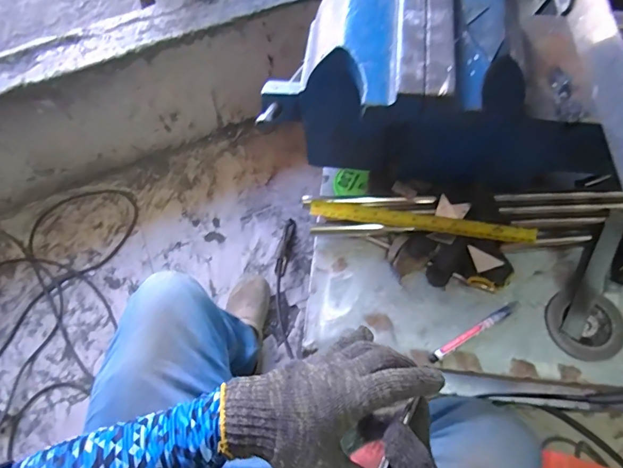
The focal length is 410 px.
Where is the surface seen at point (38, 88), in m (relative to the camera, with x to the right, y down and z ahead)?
(-0.635, -0.340, 0.958)

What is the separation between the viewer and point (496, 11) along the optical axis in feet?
1.29

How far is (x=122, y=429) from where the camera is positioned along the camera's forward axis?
35.4 cm

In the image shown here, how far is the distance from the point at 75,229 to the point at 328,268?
3.142ft

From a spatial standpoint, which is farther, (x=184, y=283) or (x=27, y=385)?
(x=27, y=385)

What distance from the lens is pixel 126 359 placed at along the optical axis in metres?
0.53

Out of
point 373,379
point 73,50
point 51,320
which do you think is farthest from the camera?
point 51,320

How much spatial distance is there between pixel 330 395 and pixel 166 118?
3.432 feet

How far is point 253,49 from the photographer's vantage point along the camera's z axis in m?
1.09

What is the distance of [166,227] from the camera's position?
3.896 feet

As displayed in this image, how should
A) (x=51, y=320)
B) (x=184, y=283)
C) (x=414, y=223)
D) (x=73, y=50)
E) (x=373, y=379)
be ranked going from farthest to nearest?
(x=51, y=320), (x=73, y=50), (x=184, y=283), (x=414, y=223), (x=373, y=379)

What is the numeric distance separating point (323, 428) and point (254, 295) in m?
0.72

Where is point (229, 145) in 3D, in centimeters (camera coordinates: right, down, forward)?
(-25.5, -27.5, 128.7)

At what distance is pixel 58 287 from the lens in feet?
3.66

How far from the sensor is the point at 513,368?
1.632ft

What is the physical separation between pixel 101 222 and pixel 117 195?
0.09m

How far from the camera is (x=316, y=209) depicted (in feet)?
1.81

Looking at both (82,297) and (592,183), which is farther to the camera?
(82,297)

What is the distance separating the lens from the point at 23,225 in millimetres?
1212

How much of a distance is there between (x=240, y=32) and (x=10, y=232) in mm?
880

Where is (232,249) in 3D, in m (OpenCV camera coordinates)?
(-0.223, 0.043, 1.161)

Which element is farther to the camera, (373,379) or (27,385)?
(27,385)

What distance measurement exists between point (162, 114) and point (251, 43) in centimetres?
31.7
